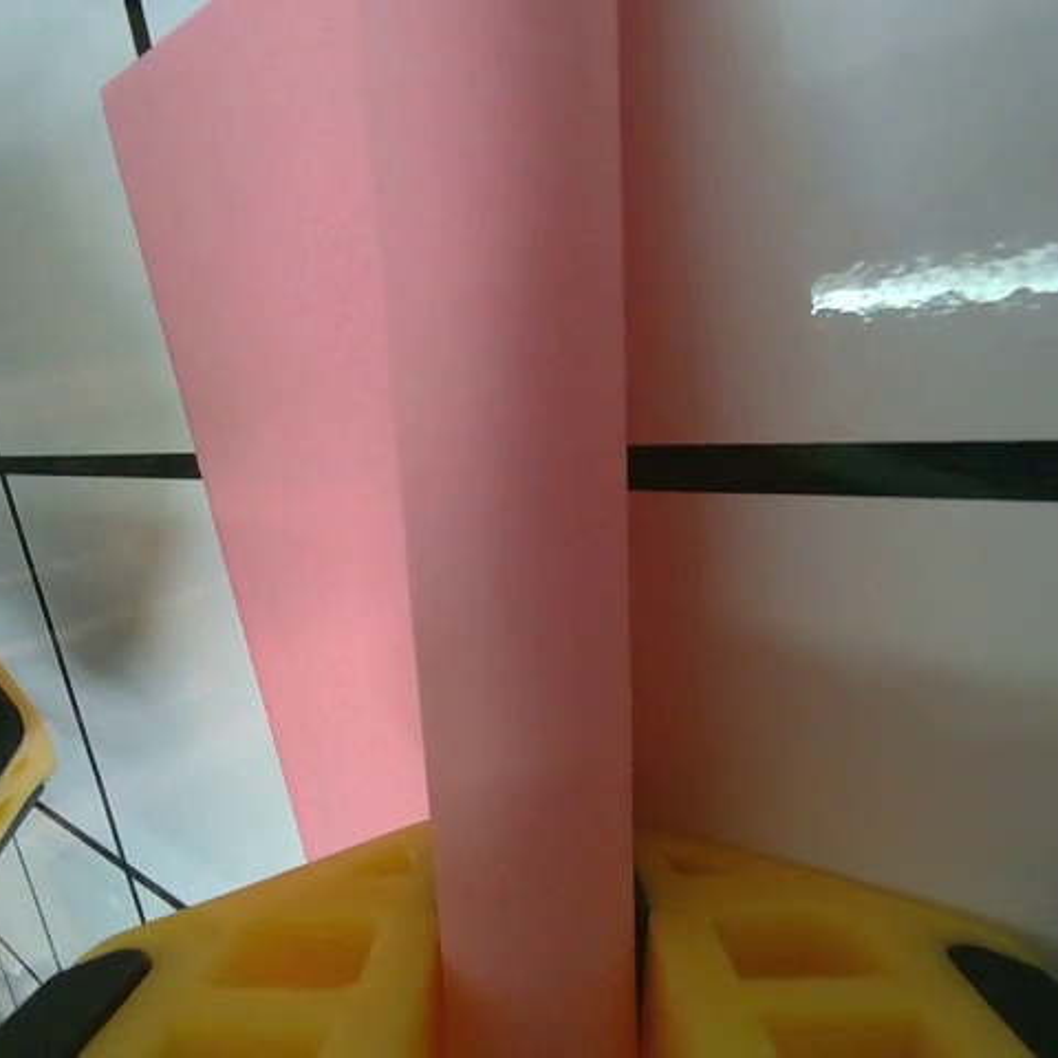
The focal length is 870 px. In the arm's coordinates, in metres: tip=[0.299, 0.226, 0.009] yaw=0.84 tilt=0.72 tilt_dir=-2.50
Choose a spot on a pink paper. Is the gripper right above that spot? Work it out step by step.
Pink paper: pixel (236, 120)
Where the gripper would land: (571, 840)
Gap right in the picture: about -0.045 m
Gap up in the picture: about 0.077 m
Picture right, in the arm's axes = (cos(yaw), sin(yaw)) = (cos(0.84), sin(0.84)) = (0.667, 0.745)
Picture up, in the arm's axes = (-sin(yaw), cos(yaw)) = (-0.745, 0.667)
Move = gap right * picture right + gap up * picture up = -0.045 * (0.667, 0.745) + 0.077 * (-0.745, 0.667) = (-0.087, 0.018) m
Goal = tip + move = (0.299, 0.226) + (-0.087, 0.018) = (0.212, 0.244) m
Distance to move = sqrt((-0.087)^2 + 0.018^2) = 0.089 m
Lined up (within 0.02 m)? 0.089 >= 0.02, so no
